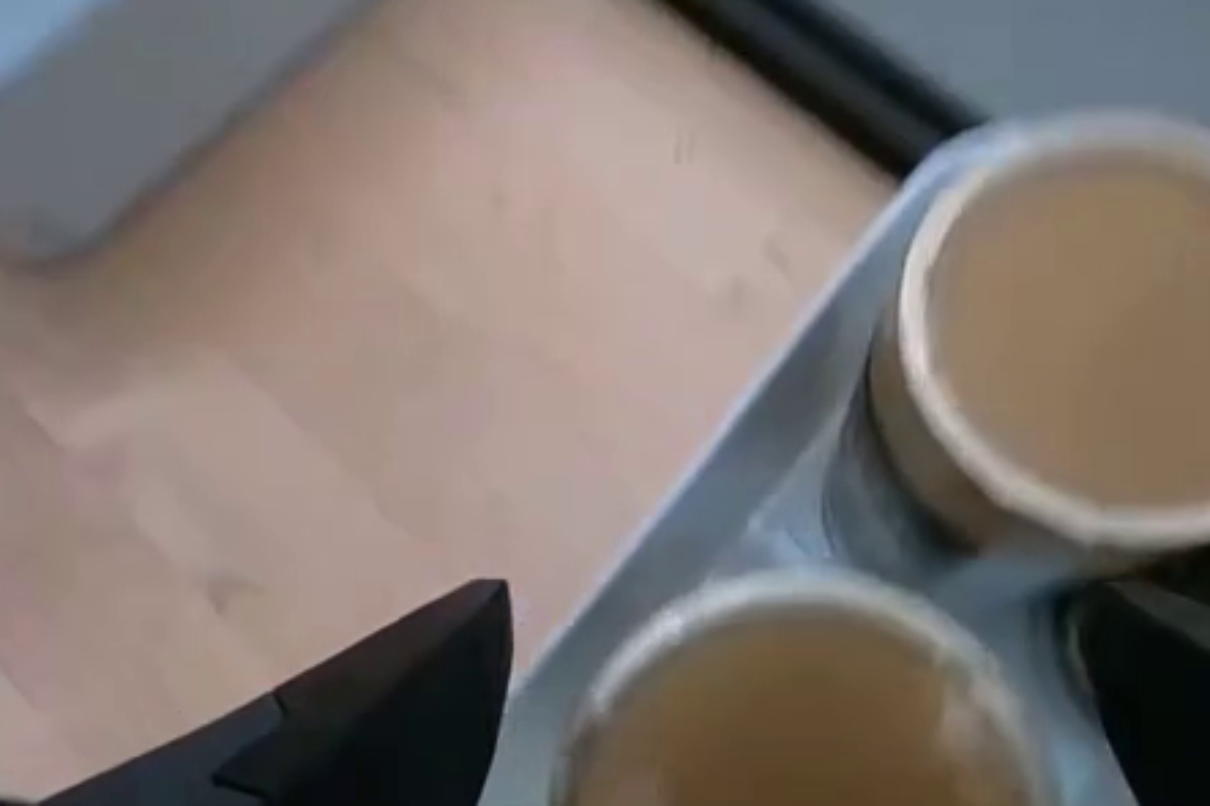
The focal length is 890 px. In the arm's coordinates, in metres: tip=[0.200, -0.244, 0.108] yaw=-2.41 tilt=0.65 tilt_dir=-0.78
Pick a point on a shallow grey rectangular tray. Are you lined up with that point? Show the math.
Shallow grey rectangular tray: pixel (738, 520)
Where the gripper would land if lowered vertically: (793, 615)
Offset right in the picture ≈ -0.008 m
Offset up in the picture ≈ 0.036 m
Picture right, in the arm's axes = (cos(yaw), sin(yaw)) = (cos(-2.41), sin(-2.41)) = (-0.744, -0.668)
Picture up, in the arm's axes = (-sin(yaw), cos(yaw)) = (0.668, -0.744)
Move = offset right * picture right + offset up * picture up = -0.008 * (-0.744, -0.668) + 0.036 * (0.668, -0.744) = (0.030, -0.021) m
Goal = tip + move = (0.200, -0.244) + (0.030, -0.021) = (0.230, -0.265) m
Length of the move = sqrt(0.030^2 + (-0.021)^2) = 0.037 m
Lined up (within 0.02 m)? 0.037 >= 0.02, so no
